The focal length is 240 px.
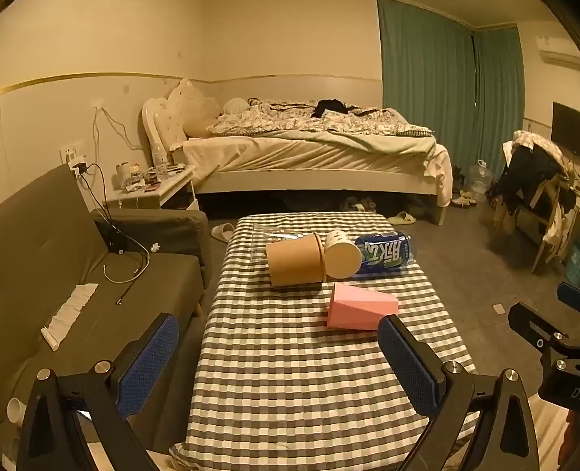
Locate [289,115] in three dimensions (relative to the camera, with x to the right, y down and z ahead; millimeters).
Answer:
(7, -979, 1814)

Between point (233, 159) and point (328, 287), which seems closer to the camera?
point (328, 287)

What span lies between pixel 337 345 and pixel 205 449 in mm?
220

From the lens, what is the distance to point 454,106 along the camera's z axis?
8.097ft

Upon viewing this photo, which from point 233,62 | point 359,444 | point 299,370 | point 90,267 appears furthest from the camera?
point 233,62

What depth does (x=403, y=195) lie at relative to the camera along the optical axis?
75.67 inches

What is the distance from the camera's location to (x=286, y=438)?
0.195 m

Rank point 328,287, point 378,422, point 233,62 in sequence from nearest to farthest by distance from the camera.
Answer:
point 378,422
point 328,287
point 233,62

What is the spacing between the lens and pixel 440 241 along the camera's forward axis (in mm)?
1460

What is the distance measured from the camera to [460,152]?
109.48 inches

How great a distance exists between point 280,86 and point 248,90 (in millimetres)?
379

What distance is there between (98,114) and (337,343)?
1.450 meters

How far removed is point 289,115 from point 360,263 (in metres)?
1.745

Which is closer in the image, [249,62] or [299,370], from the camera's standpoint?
[299,370]

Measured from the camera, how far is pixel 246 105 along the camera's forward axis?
189.6 centimetres

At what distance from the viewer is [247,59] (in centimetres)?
230.7

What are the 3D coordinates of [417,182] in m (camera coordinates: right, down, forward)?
(0.891, -0.375, 1.493)

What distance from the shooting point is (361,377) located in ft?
0.862

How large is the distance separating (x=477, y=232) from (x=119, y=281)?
2.344m

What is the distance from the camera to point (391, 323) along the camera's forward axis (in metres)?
0.098

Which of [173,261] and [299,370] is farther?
[173,261]

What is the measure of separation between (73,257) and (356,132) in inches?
66.27

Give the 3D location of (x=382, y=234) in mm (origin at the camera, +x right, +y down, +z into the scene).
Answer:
(175, -2, 435)
